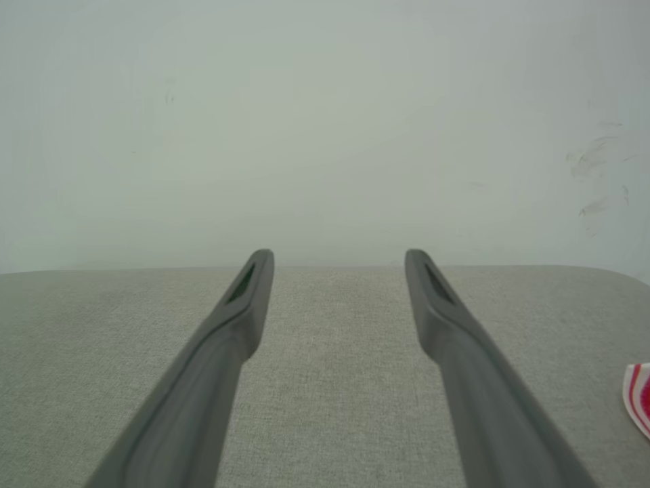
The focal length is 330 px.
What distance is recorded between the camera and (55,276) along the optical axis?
54.6 cm

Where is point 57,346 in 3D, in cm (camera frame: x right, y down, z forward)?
(-28.2, 10.8, 34.7)

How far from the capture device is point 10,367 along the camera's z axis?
323 millimetres

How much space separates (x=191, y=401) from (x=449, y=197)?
1.990 ft

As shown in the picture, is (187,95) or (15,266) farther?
(15,266)

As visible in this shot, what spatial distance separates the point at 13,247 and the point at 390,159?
3.082 ft

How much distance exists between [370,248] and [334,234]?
7.7 centimetres

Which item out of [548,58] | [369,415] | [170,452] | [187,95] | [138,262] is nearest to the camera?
[170,452]

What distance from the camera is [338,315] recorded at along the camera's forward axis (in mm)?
359

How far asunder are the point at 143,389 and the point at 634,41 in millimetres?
785

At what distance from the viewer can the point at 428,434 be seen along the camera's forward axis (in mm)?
226

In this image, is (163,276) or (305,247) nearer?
(163,276)

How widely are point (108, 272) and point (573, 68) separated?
82.2cm

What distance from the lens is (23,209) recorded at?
75.9 cm

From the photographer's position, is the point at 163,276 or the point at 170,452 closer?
the point at 170,452

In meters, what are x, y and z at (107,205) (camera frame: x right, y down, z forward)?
(-0.472, -0.083, 0.718)

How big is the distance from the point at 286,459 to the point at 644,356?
31.6cm

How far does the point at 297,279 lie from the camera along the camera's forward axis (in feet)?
1.48

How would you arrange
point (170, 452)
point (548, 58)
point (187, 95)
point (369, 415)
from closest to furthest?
point (170, 452) → point (369, 415) → point (548, 58) → point (187, 95)

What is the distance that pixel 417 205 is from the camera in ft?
2.01

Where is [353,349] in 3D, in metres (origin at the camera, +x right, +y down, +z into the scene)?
(0.026, 0.098, 0.308)

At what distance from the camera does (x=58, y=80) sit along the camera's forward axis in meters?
0.62

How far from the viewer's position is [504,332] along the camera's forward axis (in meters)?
0.31
